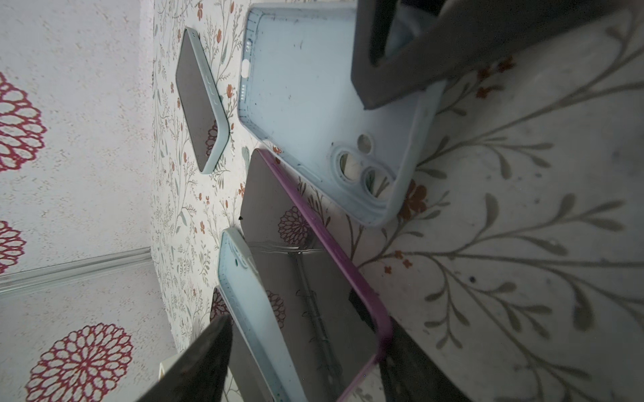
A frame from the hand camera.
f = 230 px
Measured point to point, the surface at column 245, row 255 and the floral table at column 523, row 209 are 18.3 cm apart.
Of the surface at column 211, row 354 and the dark phone at column 296, row 261, the more distant from the viewpoint is the dark phone at column 296, row 261.
The empty pale blue phone case at column 331, row 104 is at a depth of 11.5 cm.
The depth of the floral table at column 523, row 209 is 6.8 cm.
Looking through the camera, the surface at column 178, row 152 is about 34.9 cm away.
